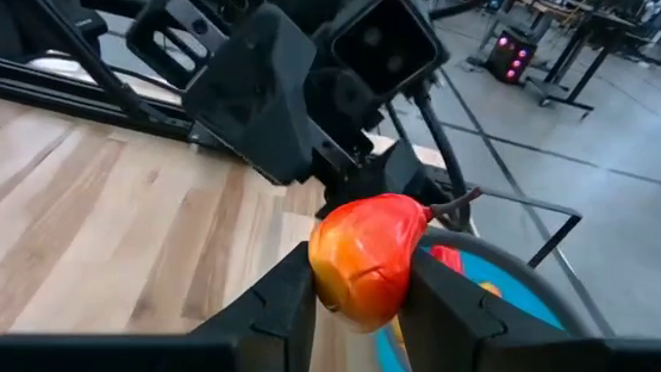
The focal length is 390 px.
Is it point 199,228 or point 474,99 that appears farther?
point 474,99

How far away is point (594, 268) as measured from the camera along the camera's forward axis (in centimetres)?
220.5

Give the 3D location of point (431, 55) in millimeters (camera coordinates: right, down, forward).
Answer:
(53, -68, 205)

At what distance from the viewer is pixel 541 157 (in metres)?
3.193

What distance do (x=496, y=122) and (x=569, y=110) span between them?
59.89 inches

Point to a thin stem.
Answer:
[454,204]

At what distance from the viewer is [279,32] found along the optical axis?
0.155 m

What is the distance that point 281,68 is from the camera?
15.1 cm

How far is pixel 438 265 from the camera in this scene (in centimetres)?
8.9

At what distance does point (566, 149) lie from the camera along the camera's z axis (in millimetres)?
3426

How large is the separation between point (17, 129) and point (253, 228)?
0.343 m

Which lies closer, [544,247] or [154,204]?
[544,247]

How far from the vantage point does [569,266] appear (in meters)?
2.131

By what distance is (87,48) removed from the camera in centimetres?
50.7

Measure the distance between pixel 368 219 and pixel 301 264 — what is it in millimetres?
18

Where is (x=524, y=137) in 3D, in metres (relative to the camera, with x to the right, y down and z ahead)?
(1.665, -0.413, 3.380)

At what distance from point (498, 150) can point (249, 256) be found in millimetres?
2971

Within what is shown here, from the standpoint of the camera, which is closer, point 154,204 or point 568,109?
point 154,204
